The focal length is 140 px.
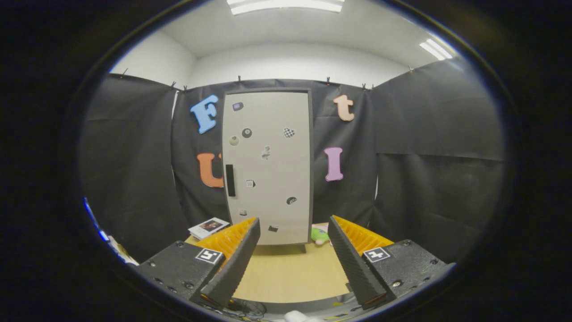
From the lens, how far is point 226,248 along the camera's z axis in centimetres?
8.2

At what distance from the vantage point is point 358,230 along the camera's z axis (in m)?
0.10
